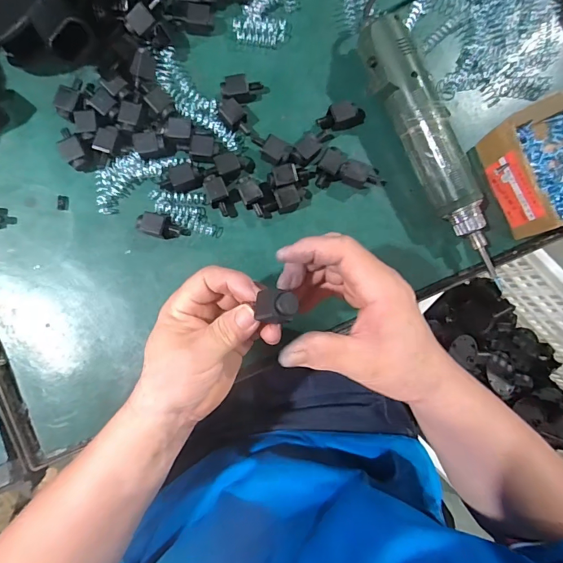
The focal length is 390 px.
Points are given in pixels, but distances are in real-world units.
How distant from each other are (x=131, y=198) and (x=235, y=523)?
0.296 metres

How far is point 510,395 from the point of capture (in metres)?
0.979

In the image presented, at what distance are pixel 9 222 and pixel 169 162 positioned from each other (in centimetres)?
15.8

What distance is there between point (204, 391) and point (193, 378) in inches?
0.77

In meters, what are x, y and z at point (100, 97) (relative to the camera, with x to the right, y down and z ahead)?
(-0.164, -0.166, 0.352)

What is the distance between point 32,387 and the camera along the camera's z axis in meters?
0.351

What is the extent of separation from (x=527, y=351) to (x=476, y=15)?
0.870 m

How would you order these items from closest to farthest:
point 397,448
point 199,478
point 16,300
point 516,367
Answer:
1. point 16,300
2. point 199,478
3. point 397,448
4. point 516,367

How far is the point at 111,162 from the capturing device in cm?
35.0

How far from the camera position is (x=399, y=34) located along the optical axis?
0.345 m

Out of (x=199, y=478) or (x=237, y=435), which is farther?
(x=237, y=435)

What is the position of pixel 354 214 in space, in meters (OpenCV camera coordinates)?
(0.069, -0.063, 0.372)

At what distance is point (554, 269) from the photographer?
79.0 centimetres

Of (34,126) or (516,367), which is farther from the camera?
(516,367)

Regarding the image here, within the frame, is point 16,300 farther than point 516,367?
No

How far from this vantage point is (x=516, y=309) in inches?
39.83

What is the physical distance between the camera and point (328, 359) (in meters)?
0.233

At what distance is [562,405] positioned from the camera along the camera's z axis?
1014 millimetres

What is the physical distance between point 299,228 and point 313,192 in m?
0.037

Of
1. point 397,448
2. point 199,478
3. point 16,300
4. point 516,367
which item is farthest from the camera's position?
point 516,367

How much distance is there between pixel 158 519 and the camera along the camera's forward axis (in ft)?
1.148

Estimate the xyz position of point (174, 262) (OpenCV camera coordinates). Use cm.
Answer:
(-10.0, -1.8, 36.5)

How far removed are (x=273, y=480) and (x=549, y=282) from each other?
757mm
